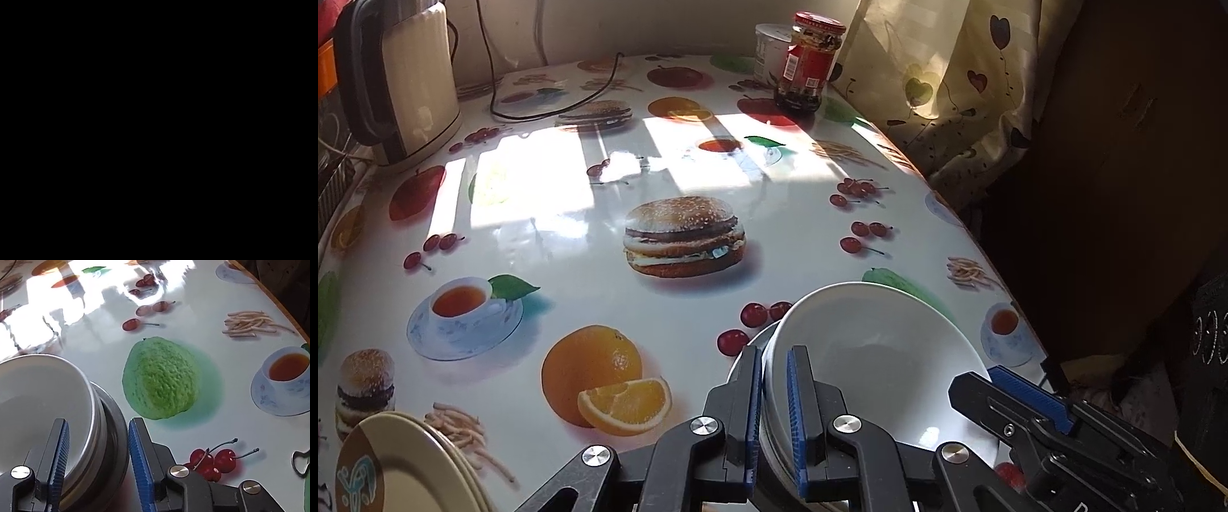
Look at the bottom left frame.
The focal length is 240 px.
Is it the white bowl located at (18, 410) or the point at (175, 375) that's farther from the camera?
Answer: the point at (175, 375)
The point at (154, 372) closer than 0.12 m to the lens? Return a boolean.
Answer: false
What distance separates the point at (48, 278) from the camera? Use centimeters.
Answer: 36.1 cm
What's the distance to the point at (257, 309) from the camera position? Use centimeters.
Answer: 24.9 cm
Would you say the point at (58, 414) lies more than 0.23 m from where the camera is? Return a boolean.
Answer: false
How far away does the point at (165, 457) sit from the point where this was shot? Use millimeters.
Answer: 89 mm
